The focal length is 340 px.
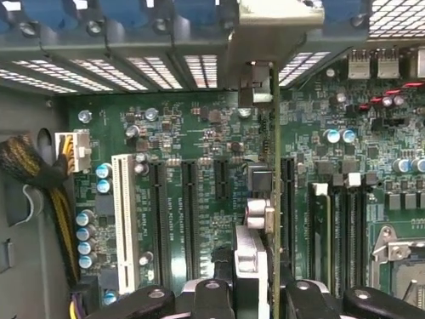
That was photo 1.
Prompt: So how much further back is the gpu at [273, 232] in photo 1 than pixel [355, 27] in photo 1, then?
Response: 2.3 cm

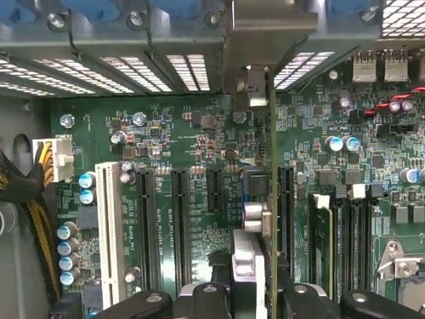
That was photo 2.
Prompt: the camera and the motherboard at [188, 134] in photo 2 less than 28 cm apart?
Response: yes

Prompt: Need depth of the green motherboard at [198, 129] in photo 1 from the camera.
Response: 21.4 cm

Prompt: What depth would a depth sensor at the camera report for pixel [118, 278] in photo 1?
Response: 21.8 cm

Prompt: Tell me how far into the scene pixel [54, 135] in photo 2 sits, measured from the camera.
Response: 20.1 cm

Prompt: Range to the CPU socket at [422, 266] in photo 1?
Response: 21.5 cm

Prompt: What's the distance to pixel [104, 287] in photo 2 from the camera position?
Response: 19.2 cm

